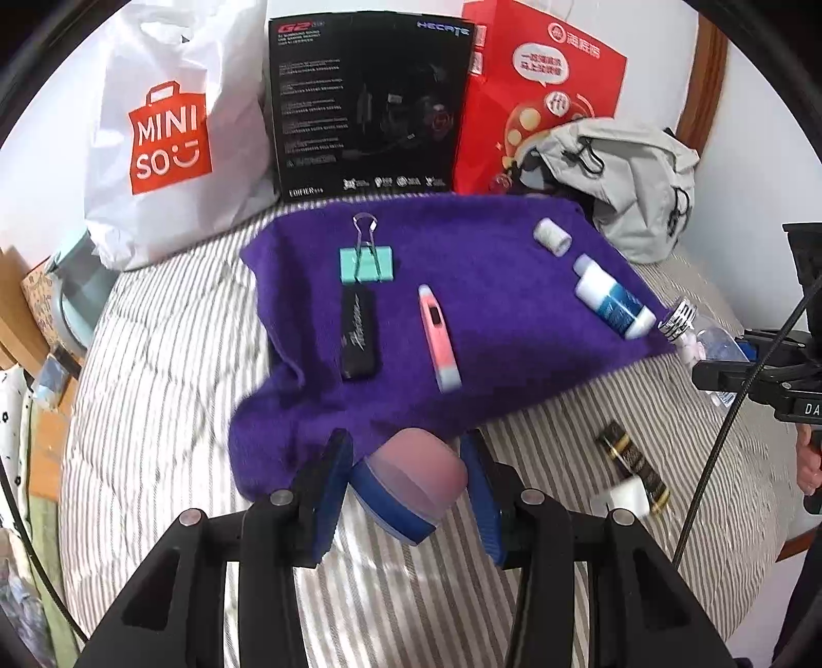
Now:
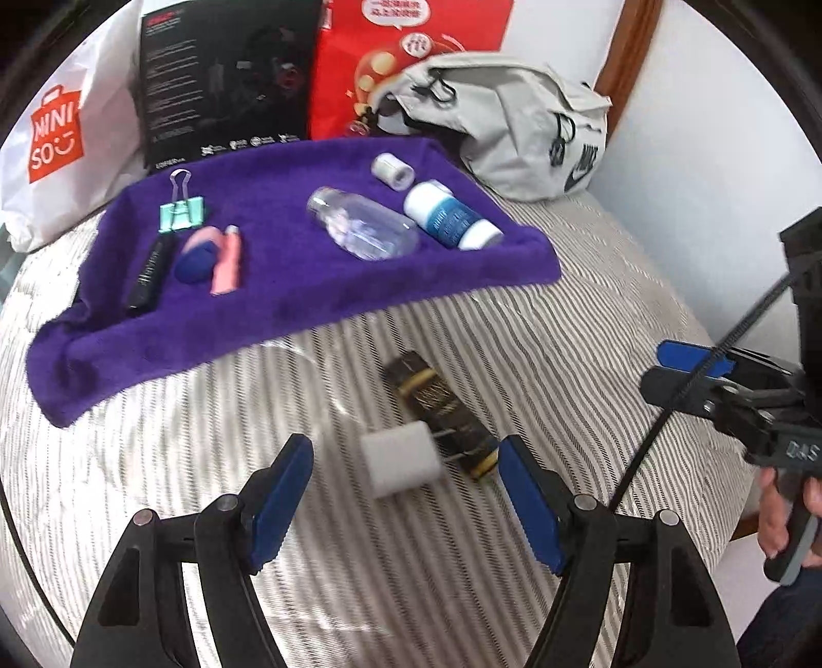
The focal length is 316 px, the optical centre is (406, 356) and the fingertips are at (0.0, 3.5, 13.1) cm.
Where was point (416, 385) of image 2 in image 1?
[621, 448]
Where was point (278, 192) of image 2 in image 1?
[452, 247]
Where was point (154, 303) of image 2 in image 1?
[376, 369]
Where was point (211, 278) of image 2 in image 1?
[431, 346]
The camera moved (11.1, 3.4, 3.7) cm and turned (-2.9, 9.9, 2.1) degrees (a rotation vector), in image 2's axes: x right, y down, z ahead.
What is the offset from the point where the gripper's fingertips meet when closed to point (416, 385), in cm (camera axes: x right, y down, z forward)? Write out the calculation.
Match in image 1: (621, 448)
Lens distortion: too large to triangulate
Depth by eye ≈ 16.1 cm
Right of the camera = (x − centre x) × depth ÷ focal length = (416 − 406) × 16.1 ÷ 316 = 0.5 cm
Down from the camera = (y − centre y) × depth ÷ focal length = (385 − 356) × 16.1 ÷ 316 = 1.5 cm
Offset = (right, down, depth) − fingertips = (0.5, 1.5, 16.1) − (0.0, 3.5, 13.1) = (0.5, -2.0, 3.0) cm
Would the fingertips close on that exact spot? no
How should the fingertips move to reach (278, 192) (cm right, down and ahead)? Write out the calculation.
Match in image 1: (452, 247)
Lens distortion: too large to triangulate
Depth by eye ≈ 24.5 cm
Right of the camera ≈ -11.8 cm
Down from the camera ≈ -15.1 cm
Offset = (right, down, depth) − fingertips = (-11.8, -15.1, 24.5) − (0.0, 3.5, 13.1) = (-11.8, -18.6, 11.4) cm
Would the fingertips close on that exact spot? no
